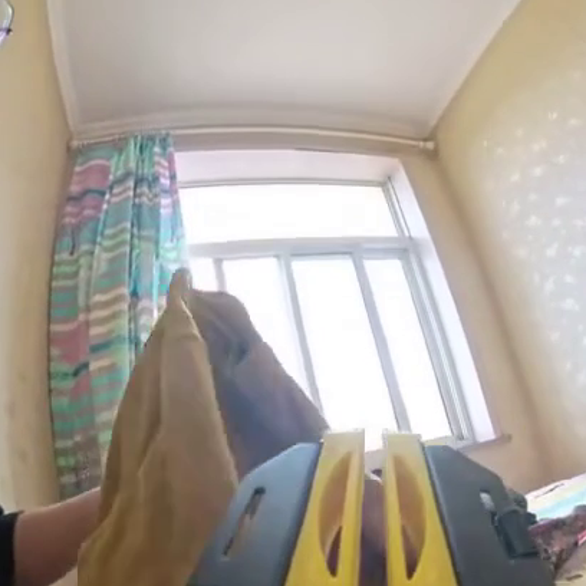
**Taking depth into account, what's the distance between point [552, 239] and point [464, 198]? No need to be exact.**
0.94 m

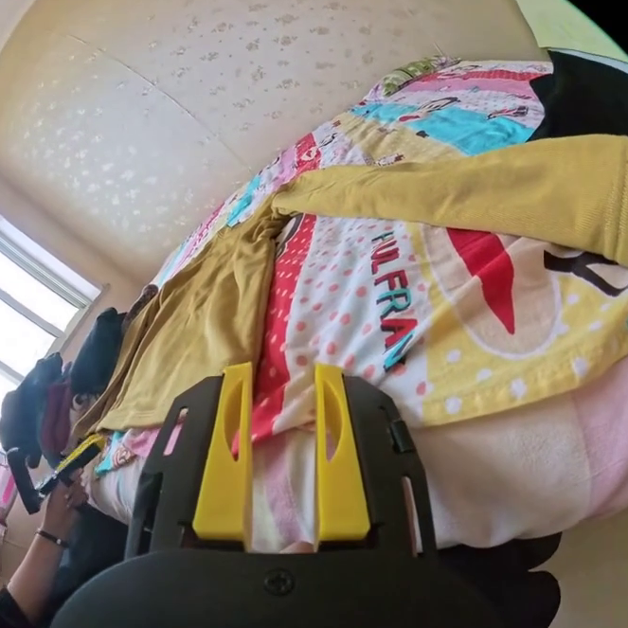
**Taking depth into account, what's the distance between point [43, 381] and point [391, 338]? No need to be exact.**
1.13 m

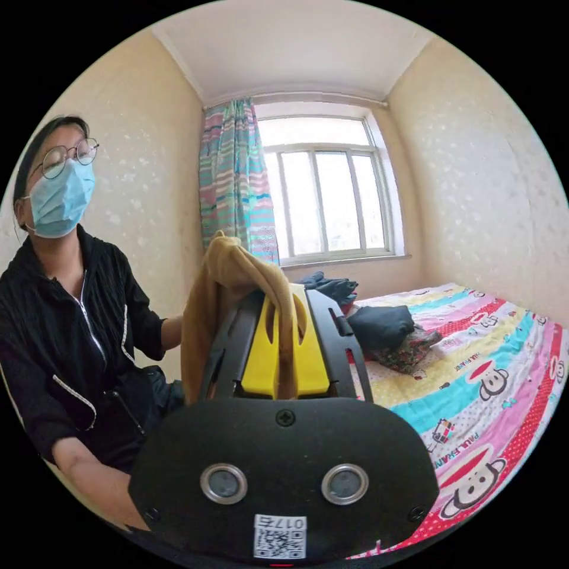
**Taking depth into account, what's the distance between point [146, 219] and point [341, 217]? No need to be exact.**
2.09 m

